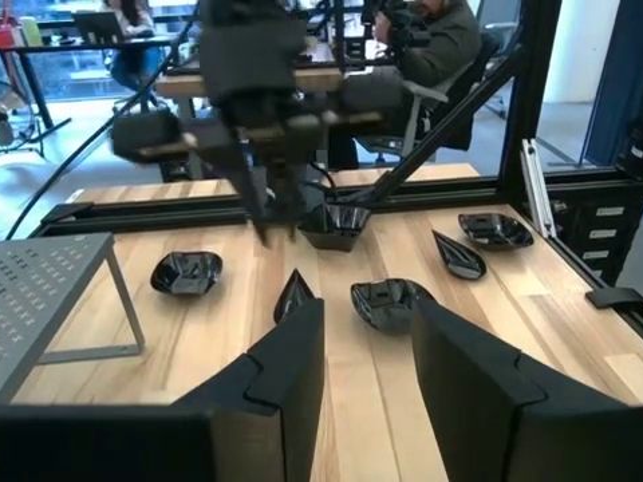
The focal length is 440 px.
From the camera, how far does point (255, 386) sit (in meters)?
0.063

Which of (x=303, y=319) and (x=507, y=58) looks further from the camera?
(x=507, y=58)

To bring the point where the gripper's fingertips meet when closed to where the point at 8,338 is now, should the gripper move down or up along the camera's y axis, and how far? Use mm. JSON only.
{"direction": "down", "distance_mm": 42}

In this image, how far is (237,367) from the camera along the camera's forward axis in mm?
70

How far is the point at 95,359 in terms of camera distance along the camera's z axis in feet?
1.458

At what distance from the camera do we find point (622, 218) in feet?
2.331

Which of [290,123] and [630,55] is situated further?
[630,55]

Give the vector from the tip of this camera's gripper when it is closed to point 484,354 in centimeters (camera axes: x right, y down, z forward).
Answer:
(1.5, -0.1, -3.5)

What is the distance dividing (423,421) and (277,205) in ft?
0.717

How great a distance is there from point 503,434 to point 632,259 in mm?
2471

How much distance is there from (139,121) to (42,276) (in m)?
0.156

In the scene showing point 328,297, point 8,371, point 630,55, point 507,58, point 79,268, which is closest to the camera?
point 8,371

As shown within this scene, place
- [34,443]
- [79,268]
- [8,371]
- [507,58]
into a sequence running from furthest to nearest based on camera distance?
[507,58] → [79,268] → [8,371] → [34,443]

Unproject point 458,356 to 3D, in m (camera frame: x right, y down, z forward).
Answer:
(0.024, 0.021, 0.076)

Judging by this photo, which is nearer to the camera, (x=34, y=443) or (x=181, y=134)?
(x=34, y=443)

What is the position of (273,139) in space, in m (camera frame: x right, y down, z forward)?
(-0.031, -0.066, 0.284)

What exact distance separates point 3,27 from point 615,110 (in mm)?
4555

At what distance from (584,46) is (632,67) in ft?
3.939

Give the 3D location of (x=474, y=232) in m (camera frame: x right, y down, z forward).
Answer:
(0.210, -0.012, 0.589)

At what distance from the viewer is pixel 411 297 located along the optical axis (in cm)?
46.6

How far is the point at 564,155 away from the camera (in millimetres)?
3042

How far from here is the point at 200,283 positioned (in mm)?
520

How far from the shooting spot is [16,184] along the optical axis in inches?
124.51

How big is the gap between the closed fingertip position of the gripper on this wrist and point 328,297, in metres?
0.407

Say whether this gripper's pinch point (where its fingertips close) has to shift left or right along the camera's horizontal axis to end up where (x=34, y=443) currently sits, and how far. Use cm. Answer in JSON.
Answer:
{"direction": "left", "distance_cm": 3.6}

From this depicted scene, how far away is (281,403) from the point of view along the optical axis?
0.059 metres

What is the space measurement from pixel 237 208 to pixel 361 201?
196 mm
